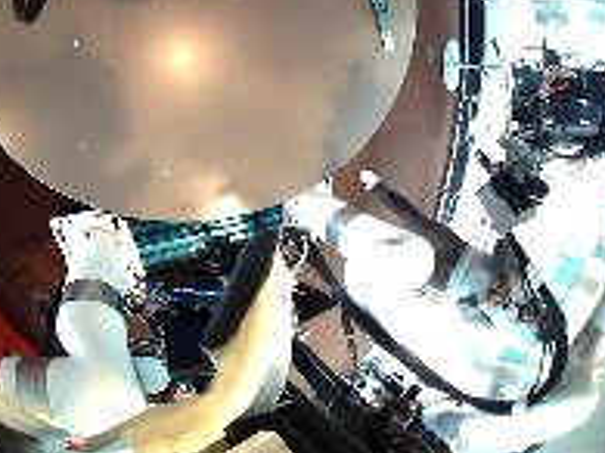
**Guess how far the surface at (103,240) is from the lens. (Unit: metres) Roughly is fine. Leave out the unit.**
0.31

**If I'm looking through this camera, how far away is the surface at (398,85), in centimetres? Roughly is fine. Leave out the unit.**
48

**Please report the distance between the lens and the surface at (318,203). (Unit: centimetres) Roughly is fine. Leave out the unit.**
50

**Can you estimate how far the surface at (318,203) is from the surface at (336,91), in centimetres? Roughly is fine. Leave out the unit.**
23

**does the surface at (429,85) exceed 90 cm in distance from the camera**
yep

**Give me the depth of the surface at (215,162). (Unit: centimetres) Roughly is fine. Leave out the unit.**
32

